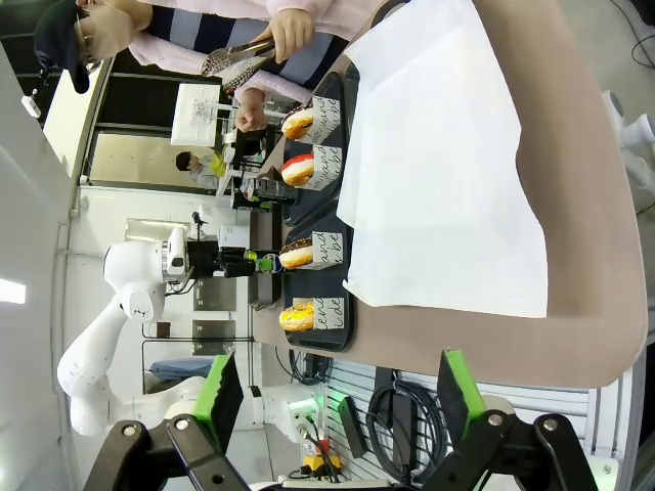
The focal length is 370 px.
1. dist the surface at 295,398 to the surface at 192,363? A rough figure will do.
3.2 m
2. How far off is the surface at 274,377 from whoever took this picture? A rough figure will do.
3.5 m
3. Please report the distance between the lens and the surface at 192,363. A rough figure will do.
3.8 m
4. camera to the surface at 295,398 distance pls
A rough figure will do.
1.0 m
5. Taking depth into account, what's the distance between the surface at 573,285 and the surface at 265,352? A rough figure will do.
3.8 m
